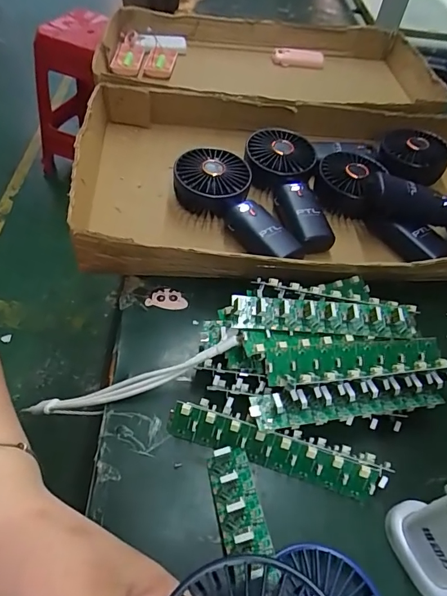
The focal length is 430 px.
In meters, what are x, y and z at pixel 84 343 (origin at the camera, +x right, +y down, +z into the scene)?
(-0.390, 0.129, 1.205)

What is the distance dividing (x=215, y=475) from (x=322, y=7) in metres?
1.14

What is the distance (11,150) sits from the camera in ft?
5.36

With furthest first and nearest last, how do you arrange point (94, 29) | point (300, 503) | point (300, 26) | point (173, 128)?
point (94, 29) > point (300, 26) > point (173, 128) > point (300, 503)

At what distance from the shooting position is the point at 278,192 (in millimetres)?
504

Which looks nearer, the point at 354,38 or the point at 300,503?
the point at 300,503

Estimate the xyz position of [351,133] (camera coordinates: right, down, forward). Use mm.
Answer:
(185, -238, 620)

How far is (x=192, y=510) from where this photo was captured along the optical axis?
30.3 centimetres

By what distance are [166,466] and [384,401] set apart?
0.18m

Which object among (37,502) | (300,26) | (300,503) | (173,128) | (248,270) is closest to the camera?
(37,502)

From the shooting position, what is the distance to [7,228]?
141.7 centimetres

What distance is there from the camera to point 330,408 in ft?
1.08

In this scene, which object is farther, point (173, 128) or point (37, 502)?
point (173, 128)

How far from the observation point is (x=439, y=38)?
2.923 feet

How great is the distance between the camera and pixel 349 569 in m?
0.28

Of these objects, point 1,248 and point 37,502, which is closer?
point 37,502

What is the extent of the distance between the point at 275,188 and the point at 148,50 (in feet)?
1.29

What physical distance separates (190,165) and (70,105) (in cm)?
129.8

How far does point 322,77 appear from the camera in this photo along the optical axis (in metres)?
0.82

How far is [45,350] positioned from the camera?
3.927ft

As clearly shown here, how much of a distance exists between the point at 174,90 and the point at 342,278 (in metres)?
0.34

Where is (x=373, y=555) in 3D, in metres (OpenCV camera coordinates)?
(0.105, 0.179, 0.299)

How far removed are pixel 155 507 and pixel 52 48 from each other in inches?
54.64
